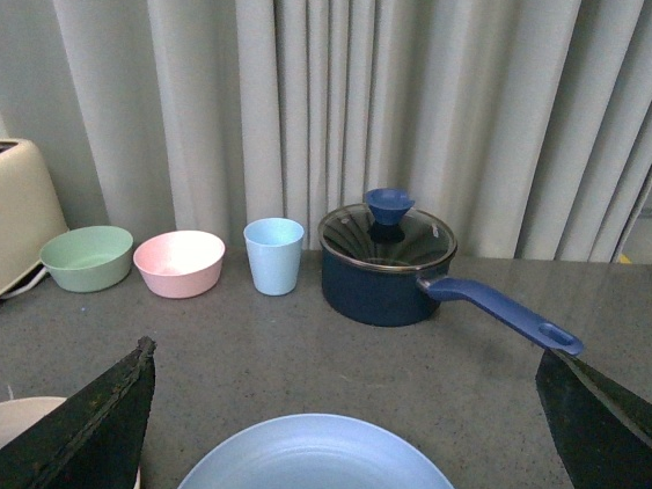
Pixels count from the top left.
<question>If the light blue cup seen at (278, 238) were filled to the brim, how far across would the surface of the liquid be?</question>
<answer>8 cm</answer>
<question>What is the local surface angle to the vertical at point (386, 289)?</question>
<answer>5°</answer>
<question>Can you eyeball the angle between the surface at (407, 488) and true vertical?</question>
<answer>63°</answer>
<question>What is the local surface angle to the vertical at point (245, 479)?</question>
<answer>69°</answer>
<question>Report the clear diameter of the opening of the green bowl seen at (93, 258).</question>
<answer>11 cm</answer>
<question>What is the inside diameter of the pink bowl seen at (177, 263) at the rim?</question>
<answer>11 cm</answer>
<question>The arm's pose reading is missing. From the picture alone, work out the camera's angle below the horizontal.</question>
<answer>28°</answer>
